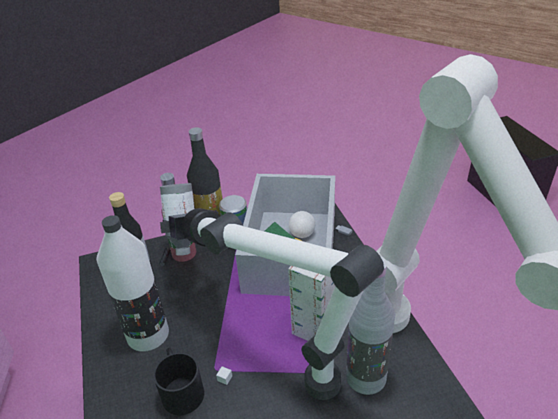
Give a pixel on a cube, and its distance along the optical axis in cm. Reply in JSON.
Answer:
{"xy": [224, 375], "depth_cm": 97.2}

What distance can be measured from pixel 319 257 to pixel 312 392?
333 millimetres

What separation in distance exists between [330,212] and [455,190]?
1669mm

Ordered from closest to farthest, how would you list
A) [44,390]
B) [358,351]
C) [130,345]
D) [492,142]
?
[492,142] < [358,351] < [130,345] < [44,390]

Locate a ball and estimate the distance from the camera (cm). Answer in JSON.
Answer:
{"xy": [302, 224], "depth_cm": 124.4}

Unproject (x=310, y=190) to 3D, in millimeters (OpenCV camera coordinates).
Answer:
(80, -47, 1315)

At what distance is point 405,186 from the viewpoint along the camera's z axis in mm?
842

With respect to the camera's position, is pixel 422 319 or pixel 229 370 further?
pixel 422 319

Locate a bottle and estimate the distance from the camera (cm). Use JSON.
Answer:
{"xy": [132, 286], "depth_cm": 93.6}

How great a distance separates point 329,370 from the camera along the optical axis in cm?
91.1

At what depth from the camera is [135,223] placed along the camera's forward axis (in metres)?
1.13

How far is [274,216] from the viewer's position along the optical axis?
1.36m

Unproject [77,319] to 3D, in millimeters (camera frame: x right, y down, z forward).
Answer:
(-826, 450, 2100)

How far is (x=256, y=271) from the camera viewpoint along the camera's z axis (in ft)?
3.63

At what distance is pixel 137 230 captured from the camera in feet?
3.71

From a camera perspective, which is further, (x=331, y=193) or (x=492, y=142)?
(x=331, y=193)

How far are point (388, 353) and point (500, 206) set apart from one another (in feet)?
1.12

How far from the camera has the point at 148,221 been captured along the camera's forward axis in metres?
2.58

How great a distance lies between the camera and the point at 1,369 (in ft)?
5.60
